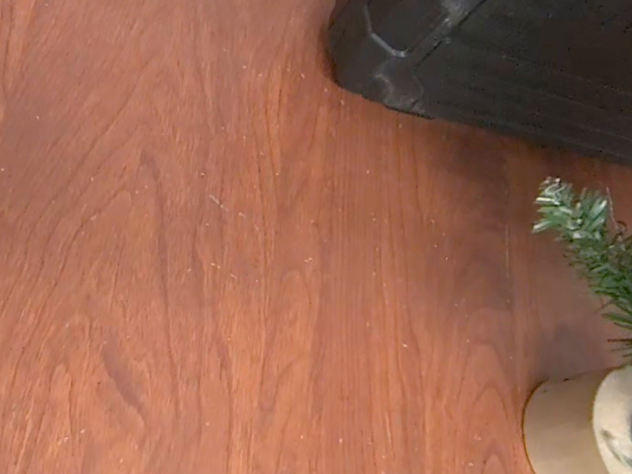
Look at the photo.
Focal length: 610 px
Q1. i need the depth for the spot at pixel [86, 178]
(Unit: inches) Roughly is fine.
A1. 12 in

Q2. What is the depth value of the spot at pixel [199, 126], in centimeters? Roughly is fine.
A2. 35 cm

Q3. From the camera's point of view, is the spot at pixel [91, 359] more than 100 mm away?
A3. yep

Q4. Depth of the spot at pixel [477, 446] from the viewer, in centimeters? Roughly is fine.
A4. 37 cm

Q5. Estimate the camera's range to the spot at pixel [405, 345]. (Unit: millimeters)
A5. 368 mm

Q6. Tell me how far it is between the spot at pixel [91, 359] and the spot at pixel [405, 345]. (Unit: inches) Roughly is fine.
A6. 7 in

